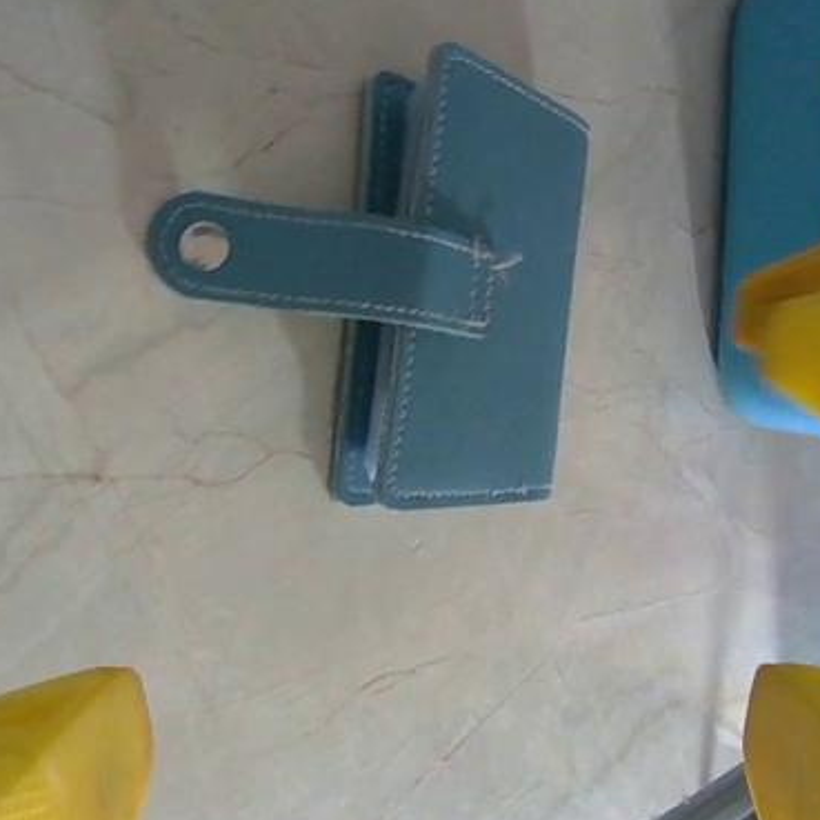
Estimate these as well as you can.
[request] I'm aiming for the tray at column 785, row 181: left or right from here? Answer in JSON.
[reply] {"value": "right"}
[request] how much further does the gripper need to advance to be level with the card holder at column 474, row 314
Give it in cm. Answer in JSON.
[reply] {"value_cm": 12.4}
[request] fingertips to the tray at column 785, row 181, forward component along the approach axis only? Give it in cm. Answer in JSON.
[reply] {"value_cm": 24.5}
